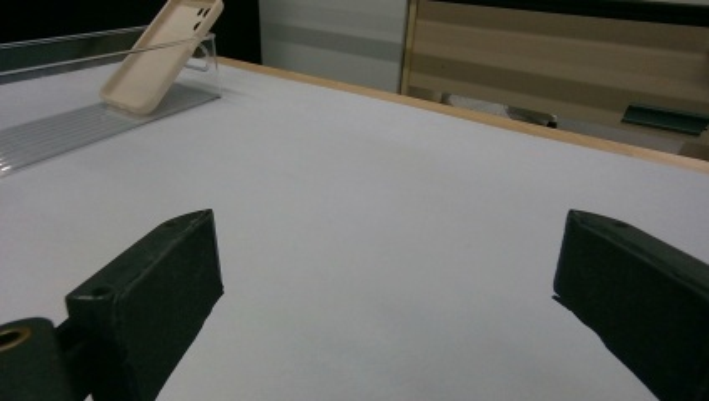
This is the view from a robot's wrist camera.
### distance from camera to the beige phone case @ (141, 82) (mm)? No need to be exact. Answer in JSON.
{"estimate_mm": 401}

